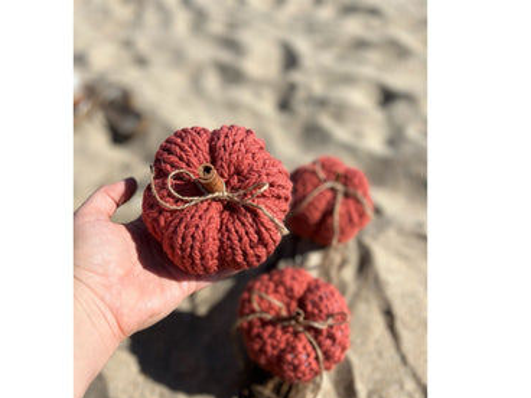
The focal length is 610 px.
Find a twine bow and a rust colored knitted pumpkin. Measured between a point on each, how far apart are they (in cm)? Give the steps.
Twine bow: at (215, 196), depth: about 44.6 cm
Rust colored knitted pumpkin: at (217, 199), depth: about 45.5 cm
Difference in the image plane: about 0.2 cm
Depth difference = 45.5 - 44.6 = 0.9 cm
Distance = sqrt(difference in the image plane^2 + depth difference^2) = sqrt(0.2^2 + 0.9^2) = 0.9 cm
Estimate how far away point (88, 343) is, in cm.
47.5
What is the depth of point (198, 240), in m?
0.45
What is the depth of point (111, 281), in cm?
50.0
